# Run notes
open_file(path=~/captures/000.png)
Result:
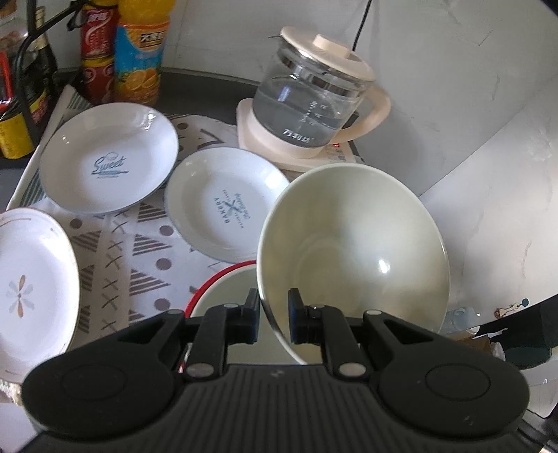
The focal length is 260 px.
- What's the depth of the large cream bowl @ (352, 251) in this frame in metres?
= 0.210
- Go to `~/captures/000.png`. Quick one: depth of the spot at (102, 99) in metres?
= 0.327
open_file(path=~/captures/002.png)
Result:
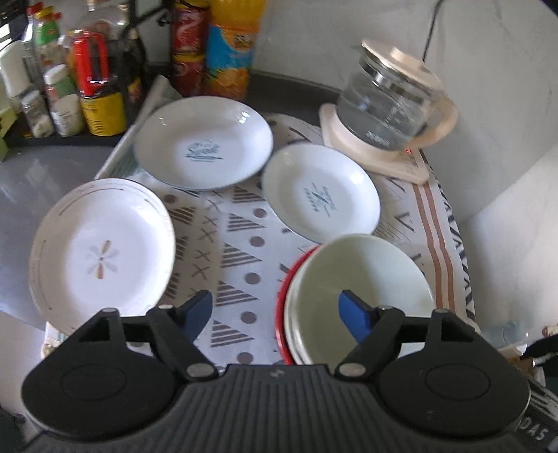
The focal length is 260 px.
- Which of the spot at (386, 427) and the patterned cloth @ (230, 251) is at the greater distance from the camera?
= patterned cloth @ (230, 251)
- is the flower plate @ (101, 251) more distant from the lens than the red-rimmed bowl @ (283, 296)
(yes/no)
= Yes.
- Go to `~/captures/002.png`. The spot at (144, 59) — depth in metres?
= 0.327
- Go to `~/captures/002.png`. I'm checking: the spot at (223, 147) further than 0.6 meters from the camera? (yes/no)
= No.
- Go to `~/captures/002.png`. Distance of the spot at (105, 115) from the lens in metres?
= 0.290
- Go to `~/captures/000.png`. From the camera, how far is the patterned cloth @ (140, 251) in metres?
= 0.271
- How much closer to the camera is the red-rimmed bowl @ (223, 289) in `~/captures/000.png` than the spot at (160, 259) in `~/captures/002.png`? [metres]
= 0.069
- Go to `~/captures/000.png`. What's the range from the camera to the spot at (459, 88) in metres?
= 0.465
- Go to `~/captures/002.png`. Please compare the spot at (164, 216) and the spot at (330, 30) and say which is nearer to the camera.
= spot at (164, 216)
